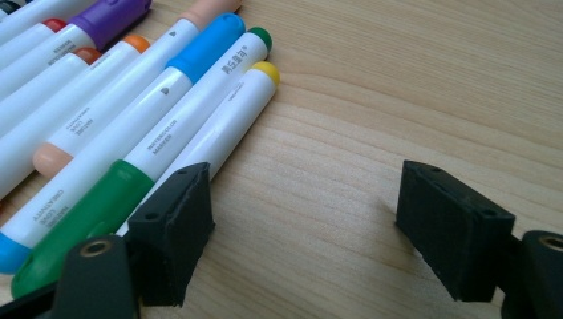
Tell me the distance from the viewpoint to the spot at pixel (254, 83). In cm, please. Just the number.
12.2
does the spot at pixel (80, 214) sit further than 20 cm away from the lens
No
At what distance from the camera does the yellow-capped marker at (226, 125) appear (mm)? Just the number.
109
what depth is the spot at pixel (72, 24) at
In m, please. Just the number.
0.138
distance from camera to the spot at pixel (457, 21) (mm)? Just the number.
162
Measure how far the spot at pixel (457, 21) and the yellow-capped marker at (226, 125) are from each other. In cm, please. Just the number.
14.7
